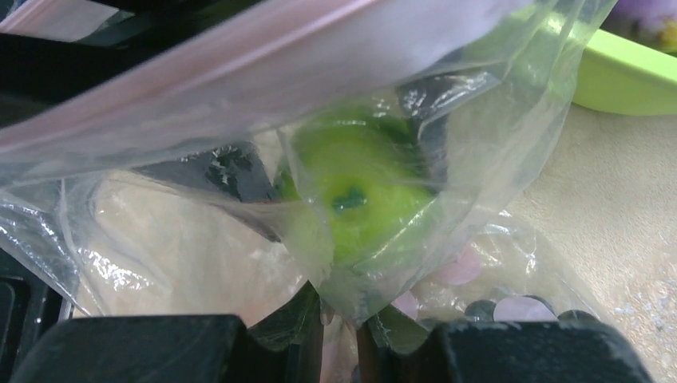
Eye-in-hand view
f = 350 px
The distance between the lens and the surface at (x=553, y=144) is 192 mm.
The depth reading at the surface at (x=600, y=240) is 187 mm.
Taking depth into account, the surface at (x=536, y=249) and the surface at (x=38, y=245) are 287 mm apart.
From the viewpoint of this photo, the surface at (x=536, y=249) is 188 mm away.
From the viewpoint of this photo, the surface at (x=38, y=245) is 203 mm away.
